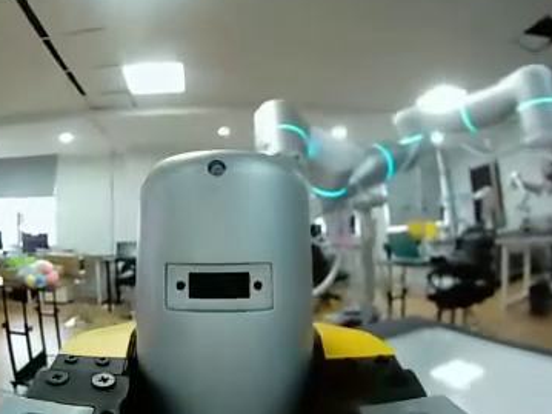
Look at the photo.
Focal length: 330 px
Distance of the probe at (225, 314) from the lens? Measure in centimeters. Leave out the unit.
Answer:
7.3
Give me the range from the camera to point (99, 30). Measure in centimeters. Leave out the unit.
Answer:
204.4
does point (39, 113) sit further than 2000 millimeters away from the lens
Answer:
yes
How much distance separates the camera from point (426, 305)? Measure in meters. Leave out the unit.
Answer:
3.126
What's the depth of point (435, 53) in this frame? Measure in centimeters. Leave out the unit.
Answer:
286.4
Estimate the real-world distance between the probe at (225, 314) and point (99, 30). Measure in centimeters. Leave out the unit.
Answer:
280.1
